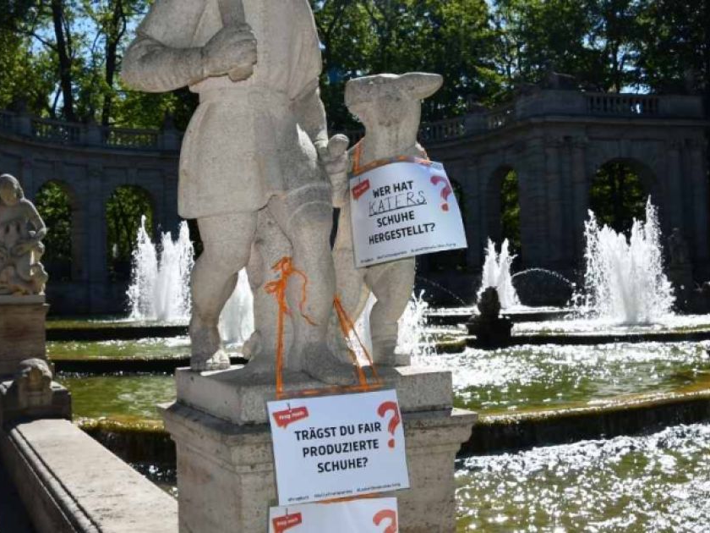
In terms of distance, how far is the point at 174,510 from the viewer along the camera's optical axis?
15.1ft

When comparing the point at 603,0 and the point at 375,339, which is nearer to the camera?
the point at 375,339

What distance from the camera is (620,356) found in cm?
1436

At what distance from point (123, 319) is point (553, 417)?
63.1 feet

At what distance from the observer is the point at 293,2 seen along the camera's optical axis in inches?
154

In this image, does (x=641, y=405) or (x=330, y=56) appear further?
(x=330, y=56)

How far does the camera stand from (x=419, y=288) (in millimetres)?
32265

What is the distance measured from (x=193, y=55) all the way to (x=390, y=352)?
137 centimetres

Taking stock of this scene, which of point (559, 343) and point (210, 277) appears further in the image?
point (559, 343)

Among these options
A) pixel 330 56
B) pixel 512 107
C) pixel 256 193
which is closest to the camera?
pixel 256 193

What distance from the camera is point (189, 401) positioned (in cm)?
380

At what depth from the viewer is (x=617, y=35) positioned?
36756 mm

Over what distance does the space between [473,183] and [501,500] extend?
1097 inches

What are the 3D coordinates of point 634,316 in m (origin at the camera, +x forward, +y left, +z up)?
(22.12, -6.43, -1.16)

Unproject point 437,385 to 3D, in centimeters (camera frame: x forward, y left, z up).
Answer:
(349, -30, -43)

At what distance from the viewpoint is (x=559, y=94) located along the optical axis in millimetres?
30752

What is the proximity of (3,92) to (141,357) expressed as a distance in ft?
85.9

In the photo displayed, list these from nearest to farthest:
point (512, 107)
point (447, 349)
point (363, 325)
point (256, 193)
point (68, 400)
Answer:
point (256, 193), point (68, 400), point (363, 325), point (447, 349), point (512, 107)

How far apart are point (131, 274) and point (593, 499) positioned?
31.2 meters

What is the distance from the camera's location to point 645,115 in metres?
32.1

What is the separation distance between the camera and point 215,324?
4033 mm

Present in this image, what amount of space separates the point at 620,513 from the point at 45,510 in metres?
3.69

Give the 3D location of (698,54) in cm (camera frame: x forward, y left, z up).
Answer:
(3593, -1282, 791)
